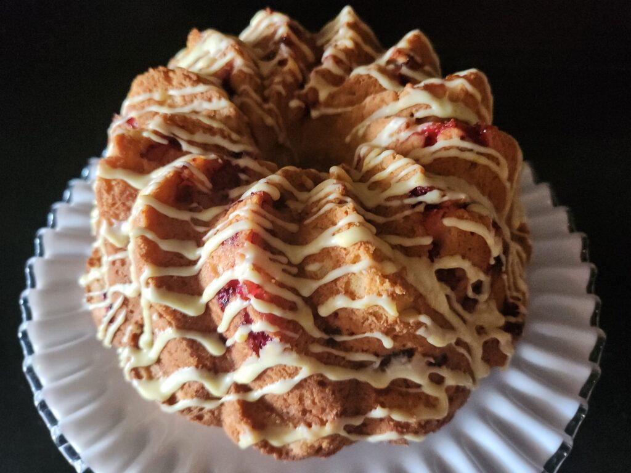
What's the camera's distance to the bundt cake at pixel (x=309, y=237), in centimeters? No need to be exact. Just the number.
40
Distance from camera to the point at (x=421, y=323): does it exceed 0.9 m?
No
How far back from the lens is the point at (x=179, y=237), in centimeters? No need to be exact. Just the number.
41
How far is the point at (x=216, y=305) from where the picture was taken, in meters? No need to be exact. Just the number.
0.40
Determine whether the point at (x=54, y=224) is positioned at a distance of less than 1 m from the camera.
Yes
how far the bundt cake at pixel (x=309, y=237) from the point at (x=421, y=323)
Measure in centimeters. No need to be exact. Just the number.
7
